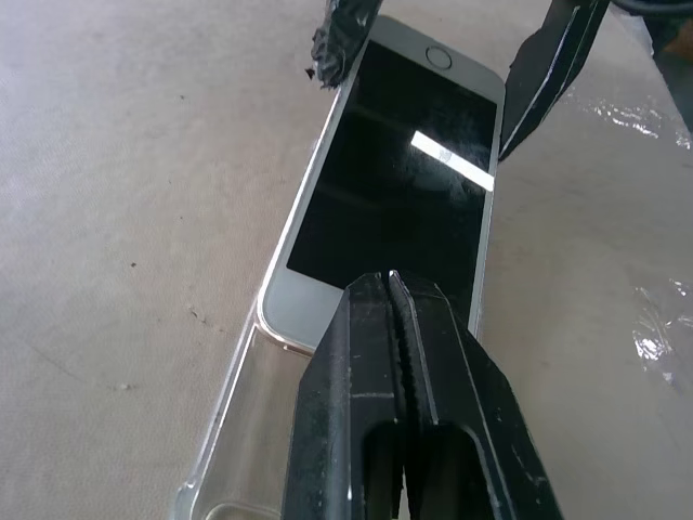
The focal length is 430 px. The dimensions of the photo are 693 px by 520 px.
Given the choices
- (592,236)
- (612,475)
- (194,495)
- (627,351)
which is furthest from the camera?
(592,236)

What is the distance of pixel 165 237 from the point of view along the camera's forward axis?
117mm

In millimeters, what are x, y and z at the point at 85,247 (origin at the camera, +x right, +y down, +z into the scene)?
(-68, -4, 111)

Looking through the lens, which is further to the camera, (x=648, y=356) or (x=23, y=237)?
(x=648, y=356)

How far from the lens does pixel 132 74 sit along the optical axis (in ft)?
0.496

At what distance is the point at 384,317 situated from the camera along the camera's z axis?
0.073 metres

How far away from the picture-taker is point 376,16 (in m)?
0.134

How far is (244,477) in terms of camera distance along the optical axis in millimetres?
91

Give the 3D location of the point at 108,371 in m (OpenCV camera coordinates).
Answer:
(-0.054, 0.025, 0.096)

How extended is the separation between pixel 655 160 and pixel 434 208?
14.2cm

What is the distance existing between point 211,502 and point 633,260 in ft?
0.519

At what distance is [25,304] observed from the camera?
0.100m

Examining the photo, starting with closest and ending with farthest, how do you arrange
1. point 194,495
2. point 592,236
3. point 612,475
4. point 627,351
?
point 194,495 → point 612,475 → point 627,351 → point 592,236

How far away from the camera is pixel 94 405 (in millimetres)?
91

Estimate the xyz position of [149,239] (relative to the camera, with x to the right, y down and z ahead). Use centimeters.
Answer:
(-5.4, -0.6, 11.6)

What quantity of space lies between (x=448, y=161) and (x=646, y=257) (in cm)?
9.0

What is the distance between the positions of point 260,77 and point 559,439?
15.8 cm

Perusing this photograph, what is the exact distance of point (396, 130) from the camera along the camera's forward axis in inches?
5.08

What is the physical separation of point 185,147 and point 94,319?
0.063 m

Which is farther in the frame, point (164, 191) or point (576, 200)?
point (576, 200)

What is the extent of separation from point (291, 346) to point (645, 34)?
0.322 metres

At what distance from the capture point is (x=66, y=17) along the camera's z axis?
162mm
